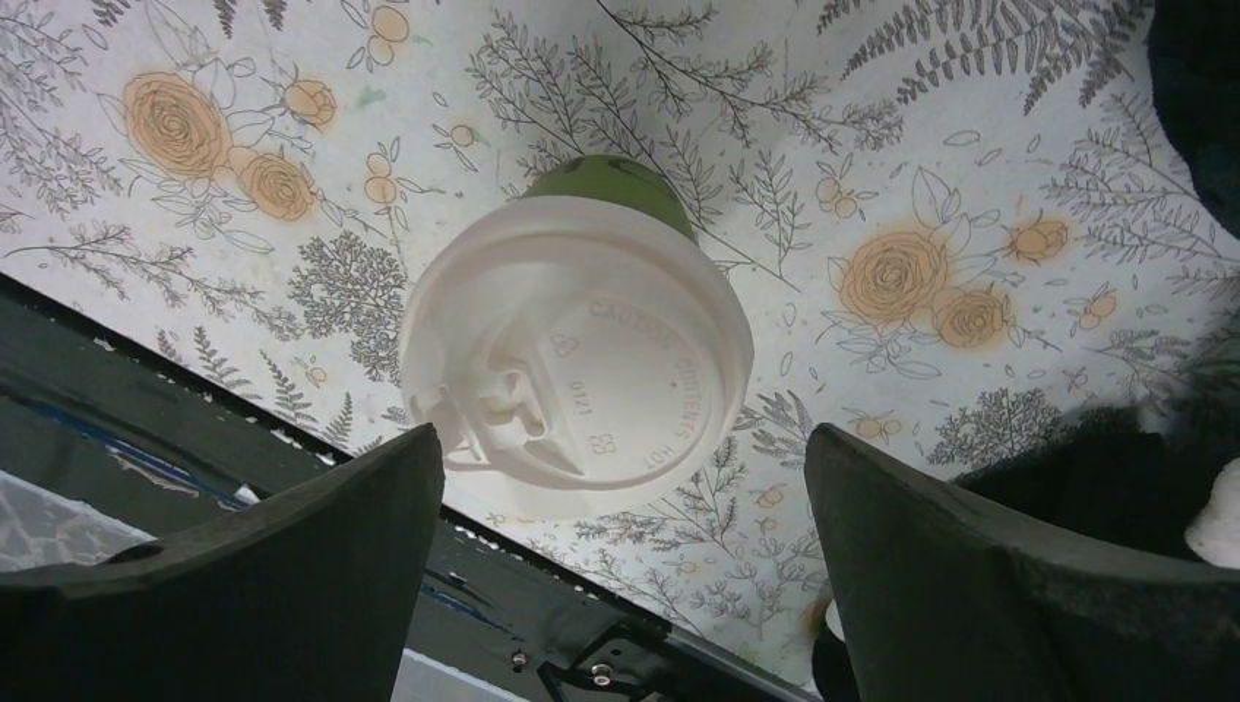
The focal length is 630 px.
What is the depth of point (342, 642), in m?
0.097
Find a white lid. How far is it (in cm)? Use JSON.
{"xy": [579, 340], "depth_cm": 14.3}
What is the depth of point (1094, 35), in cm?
21.0
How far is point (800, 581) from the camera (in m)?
0.359
